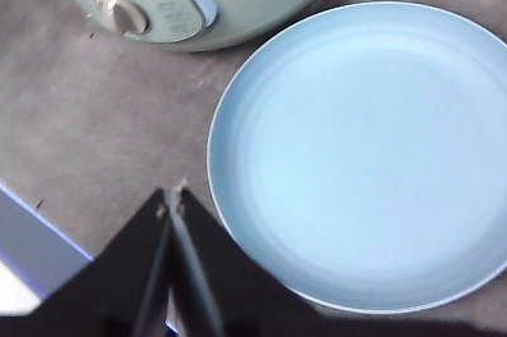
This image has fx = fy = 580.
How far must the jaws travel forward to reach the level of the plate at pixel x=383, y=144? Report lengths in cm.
21.4 centimeters
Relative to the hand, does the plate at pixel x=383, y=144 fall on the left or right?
right
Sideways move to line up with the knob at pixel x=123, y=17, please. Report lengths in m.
left by 0.032 meters
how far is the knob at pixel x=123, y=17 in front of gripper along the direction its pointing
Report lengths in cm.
27.1 centimeters
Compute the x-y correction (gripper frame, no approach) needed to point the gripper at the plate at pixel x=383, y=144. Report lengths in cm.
right by 13.4 centimeters / down by 9.1 centimeters
